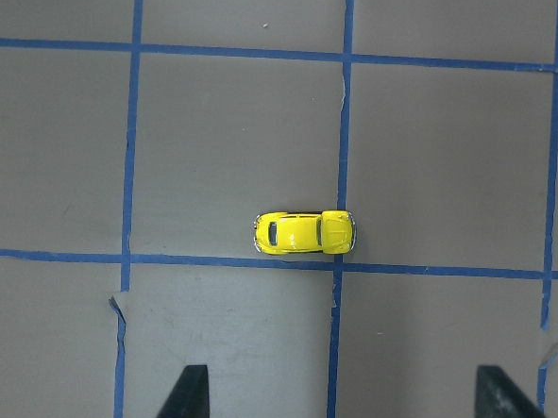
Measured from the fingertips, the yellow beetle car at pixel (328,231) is 12.1 inches away.
